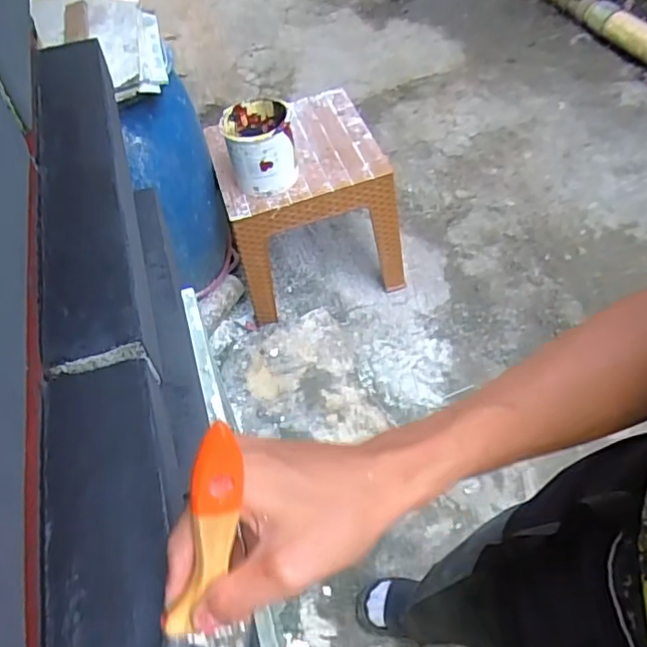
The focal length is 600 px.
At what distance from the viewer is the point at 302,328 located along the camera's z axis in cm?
182.5

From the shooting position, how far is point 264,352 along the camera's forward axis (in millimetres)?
1796

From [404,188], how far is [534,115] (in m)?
0.755

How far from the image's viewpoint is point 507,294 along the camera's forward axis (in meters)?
1.947

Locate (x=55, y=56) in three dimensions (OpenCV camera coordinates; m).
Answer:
(-0.377, -0.376, 0.827)

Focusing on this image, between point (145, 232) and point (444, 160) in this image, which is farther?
point (444, 160)

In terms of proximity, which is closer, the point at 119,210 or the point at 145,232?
the point at 119,210

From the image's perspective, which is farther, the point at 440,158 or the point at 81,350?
the point at 440,158

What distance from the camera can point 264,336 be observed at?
1831 millimetres

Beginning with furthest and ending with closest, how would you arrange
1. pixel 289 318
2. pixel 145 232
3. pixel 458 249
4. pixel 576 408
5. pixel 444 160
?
pixel 444 160 > pixel 458 249 > pixel 289 318 > pixel 145 232 > pixel 576 408

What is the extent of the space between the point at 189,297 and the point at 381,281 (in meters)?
0.900

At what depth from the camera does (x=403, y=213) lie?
2214 millimetres

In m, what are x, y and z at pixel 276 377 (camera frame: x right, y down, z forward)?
(-0.136, 0.155, 1.739)

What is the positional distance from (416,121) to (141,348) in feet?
7.805

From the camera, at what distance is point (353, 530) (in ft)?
0.980

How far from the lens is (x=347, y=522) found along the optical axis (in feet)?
0.980

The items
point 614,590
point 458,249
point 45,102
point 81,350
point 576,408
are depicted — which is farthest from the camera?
point 458,249

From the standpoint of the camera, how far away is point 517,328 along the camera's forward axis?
6.075ft

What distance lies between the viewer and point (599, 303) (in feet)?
6.256

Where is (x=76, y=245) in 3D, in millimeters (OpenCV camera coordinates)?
(-246, -78, 587)

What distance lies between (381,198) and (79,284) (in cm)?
126.7

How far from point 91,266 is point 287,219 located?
1075 millimetres

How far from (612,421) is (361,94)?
2.522 meters
